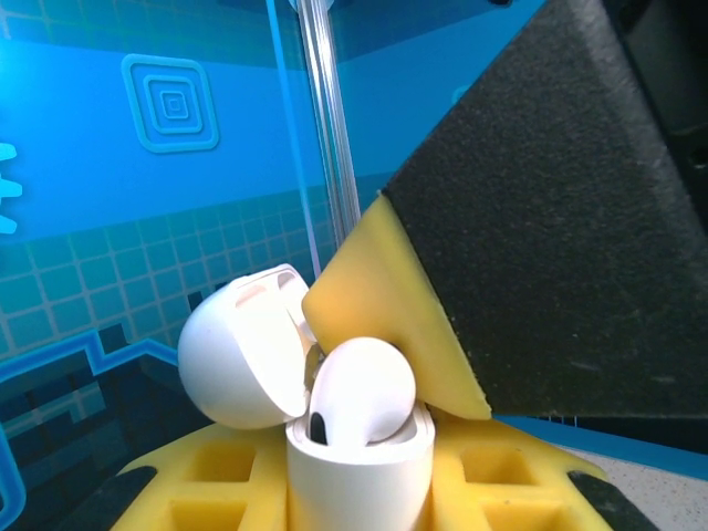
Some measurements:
> Tell me how far into the scene the white charging case at x=356, y=470 sits, measured from the camera.
A. 0.014m
B. 0.027m
C. 0.050m
C
> Depth comparison between point x=106, y=25 and point x=430, y=34: which is farther?
A. point x=106, y=25
B. point x=430, y=34
B
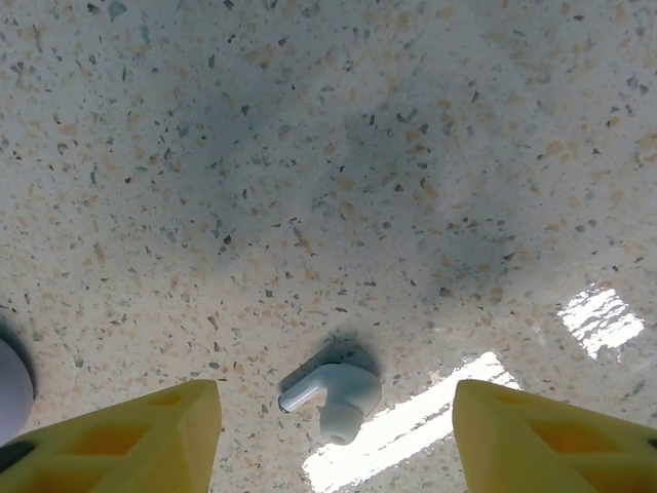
> Tell me how far into the scene the speckled tabletop at x=309, y=154 sits, measured from the camera.
A. 0.059m
B. 0.110m
B
> Depth comparison between point x=247, y=20 and point x=206, y=374: which is farther?
A. point x=247, y=20
B. point x=206, y=374
B
